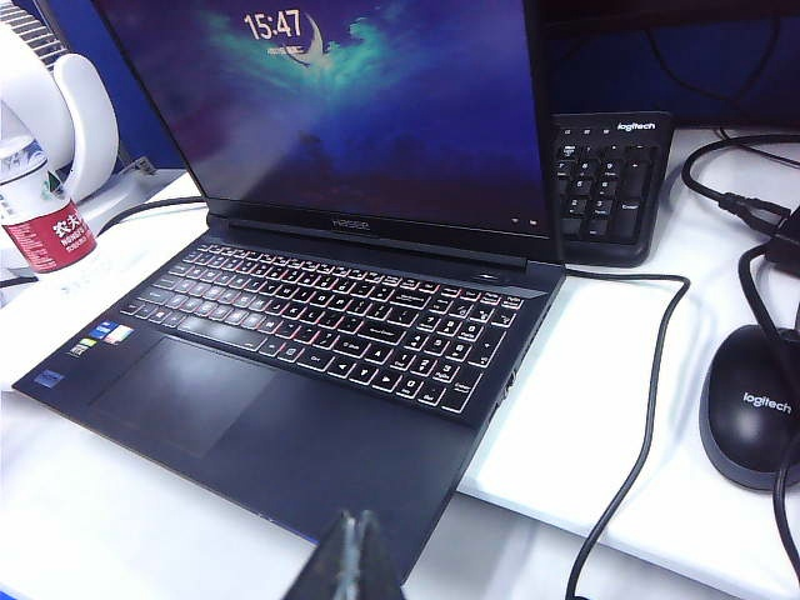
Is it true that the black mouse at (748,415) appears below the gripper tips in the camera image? no
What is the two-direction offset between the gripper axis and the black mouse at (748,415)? 16.7 cm to the right; 10.7 cm down
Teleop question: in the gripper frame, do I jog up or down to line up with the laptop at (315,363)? down
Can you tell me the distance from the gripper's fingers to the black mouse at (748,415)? 24.4 cm
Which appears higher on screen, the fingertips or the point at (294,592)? the fingertips
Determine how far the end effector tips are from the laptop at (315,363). 29.9 cm
